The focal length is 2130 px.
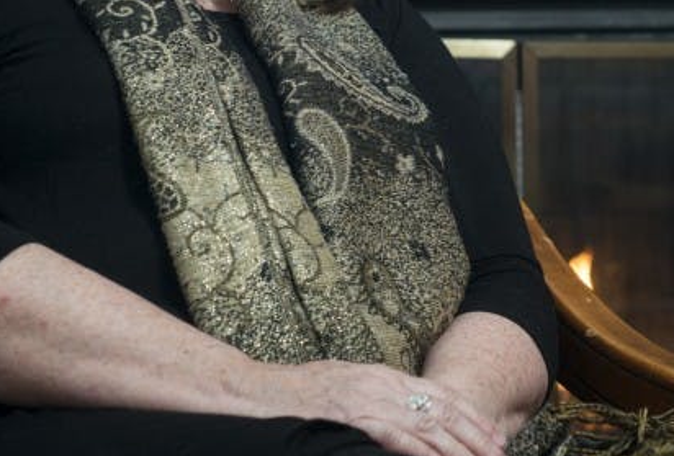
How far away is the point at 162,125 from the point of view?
65.3 inches

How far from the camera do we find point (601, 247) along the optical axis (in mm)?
2507

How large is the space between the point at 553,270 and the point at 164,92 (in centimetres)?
45

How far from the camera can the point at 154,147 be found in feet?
5.42

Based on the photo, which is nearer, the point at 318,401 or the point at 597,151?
the point at 318,401

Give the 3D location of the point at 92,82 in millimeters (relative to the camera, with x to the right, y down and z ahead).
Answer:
(-195, -116, 1700)

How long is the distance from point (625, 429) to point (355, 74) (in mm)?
378

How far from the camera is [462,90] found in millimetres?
1932

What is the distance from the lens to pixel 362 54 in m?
1.86

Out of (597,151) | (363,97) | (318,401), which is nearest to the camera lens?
(318,401)

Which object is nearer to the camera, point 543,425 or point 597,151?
point 543,425

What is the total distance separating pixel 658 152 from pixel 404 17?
61 centimetres

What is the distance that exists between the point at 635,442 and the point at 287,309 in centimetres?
29

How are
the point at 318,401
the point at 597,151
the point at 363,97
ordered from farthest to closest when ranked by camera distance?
the point at 597,151
the point at 363,97
the point at 318,401

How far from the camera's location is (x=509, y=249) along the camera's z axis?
1847mm

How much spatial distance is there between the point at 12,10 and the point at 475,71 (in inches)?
33.4

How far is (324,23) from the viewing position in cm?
188

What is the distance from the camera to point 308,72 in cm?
179

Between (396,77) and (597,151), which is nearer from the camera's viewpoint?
(396,77)

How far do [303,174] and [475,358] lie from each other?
21cm

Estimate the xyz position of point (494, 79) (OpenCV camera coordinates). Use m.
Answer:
(0.18, -0.17, 2.45)

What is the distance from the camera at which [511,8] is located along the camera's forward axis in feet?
8.09

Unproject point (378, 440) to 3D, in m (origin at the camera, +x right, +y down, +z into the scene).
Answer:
(0.03, 0.15, 1.49)
